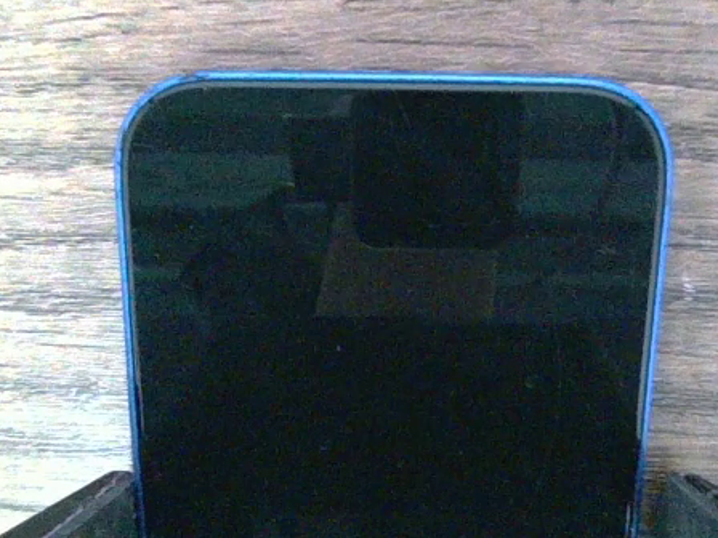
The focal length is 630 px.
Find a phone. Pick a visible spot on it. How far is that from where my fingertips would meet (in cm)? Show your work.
Where the fingertips would meet: pixel (404, 513), depth ≈ 9.5 cm
Phone: pixel (391, 276), depth ≈ 8.4 cm
Forward = object depth - fingertip depth = 8.4 - 9.5 = -1.1 cm
Right of the fingertips ≈ -0.2 cm
Down from the fingertips ≈ -3.6 cm
Straight-line distance = √(forward² + right² + down²) = √((-1.1)² + (-0.2)² + (-3.6)²) = 3.8 cm
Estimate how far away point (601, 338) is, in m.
0.09
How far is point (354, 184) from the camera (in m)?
0.08
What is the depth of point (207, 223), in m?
0.08
